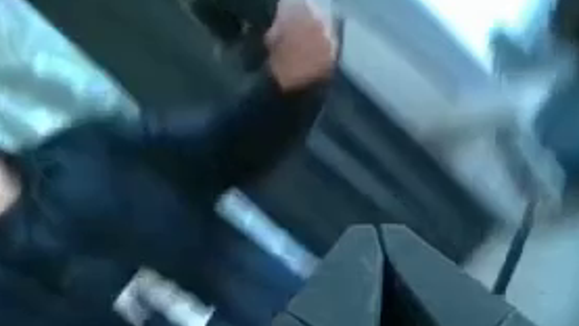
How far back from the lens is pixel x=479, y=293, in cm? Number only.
7.9
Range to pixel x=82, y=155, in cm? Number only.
82.7
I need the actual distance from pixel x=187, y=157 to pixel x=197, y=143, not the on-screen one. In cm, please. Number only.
2.3
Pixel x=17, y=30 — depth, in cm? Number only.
211.4
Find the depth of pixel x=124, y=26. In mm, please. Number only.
2129
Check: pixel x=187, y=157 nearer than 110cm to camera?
yes
